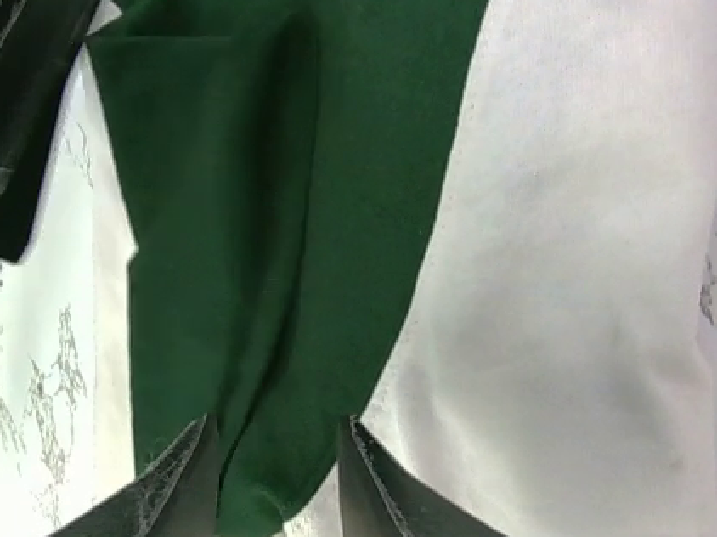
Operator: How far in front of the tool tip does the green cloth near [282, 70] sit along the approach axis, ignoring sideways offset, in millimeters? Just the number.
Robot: 117
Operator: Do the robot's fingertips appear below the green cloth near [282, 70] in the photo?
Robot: Yes
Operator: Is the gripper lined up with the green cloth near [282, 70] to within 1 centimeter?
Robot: No
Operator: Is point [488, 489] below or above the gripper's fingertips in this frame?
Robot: Below
